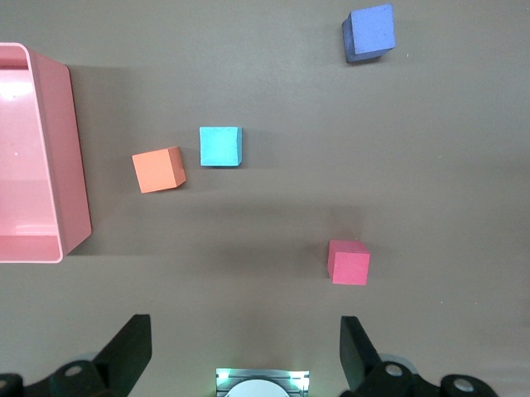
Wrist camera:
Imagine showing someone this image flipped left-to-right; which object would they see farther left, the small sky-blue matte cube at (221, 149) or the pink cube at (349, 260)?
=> the pink cube
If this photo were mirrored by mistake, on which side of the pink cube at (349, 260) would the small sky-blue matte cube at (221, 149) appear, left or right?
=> right
